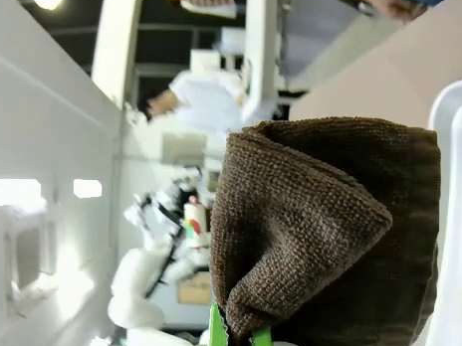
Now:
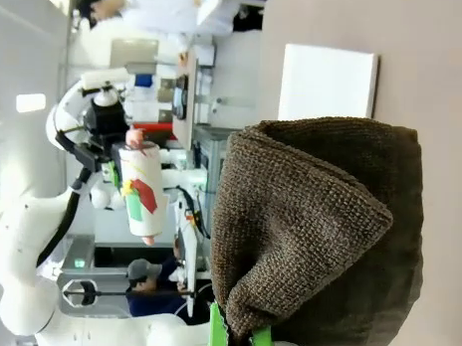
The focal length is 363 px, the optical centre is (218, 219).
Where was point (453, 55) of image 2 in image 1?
hidden
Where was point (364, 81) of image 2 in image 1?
hidden
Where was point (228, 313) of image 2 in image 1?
on the gripper
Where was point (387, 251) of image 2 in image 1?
moved
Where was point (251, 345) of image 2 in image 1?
on the gripper
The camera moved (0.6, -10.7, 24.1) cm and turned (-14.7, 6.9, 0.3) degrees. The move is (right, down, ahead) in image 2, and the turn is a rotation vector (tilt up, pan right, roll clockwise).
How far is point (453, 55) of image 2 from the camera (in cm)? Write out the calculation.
Match in image 1: hidden, so can't triangulate
Depth ≈ 27.5 cm
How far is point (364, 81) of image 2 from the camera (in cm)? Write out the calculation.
Match in image 1: hidden, so can't triangulate
Depth ≈ 42.4 cm
